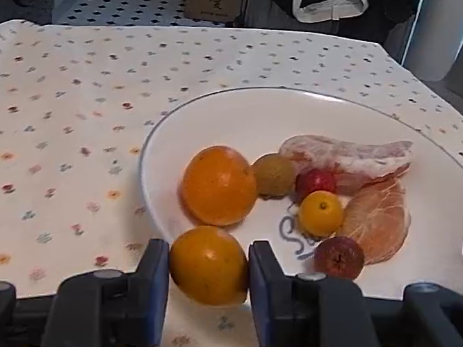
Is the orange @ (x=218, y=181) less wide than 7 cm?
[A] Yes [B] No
[A]
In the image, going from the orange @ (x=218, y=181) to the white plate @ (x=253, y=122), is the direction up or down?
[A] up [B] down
[A]
